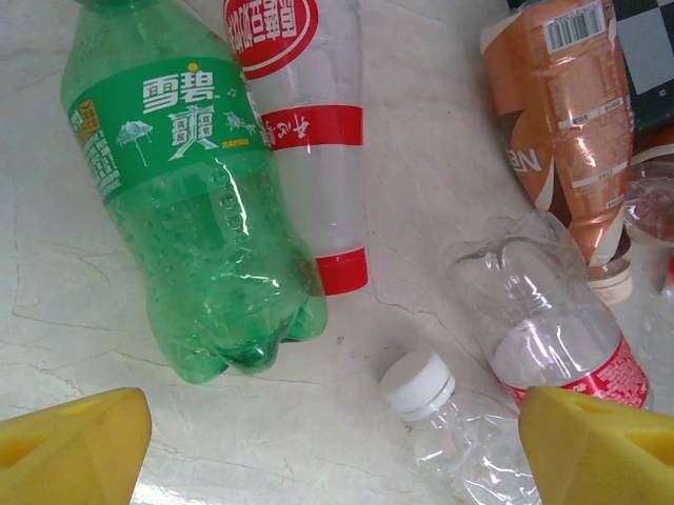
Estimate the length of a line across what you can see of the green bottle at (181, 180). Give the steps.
Real size ~ 5.6 cm
Edge pixels: (107, 209), (270, 147)
Size in pixels = sqrt((270 - 107)**2 + (209 - 147)**2) = 174 px
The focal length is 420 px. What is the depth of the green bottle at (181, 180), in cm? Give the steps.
Depth = focal length * real size / size in pixels = 420 * 5.6 / 174 = 13.5 cm
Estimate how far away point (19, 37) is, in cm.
15.8
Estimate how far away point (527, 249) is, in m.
0.173
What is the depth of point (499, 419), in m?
0.185
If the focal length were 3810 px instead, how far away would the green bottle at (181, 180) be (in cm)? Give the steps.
Depth = focal length * real size / size in pixels = 3810 * 5.6 / 174 = 122.6 cm
